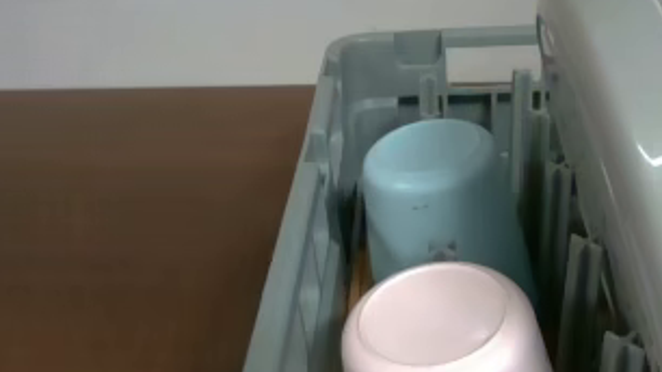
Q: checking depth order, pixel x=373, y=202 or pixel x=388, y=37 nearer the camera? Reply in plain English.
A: Looks like pixel x=373, y=202.
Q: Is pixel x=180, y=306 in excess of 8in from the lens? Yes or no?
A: Yes
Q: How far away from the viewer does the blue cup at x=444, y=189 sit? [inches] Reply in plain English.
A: I'd estimate 10.7in.
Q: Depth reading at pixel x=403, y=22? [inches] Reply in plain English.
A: Close to 23.3in.
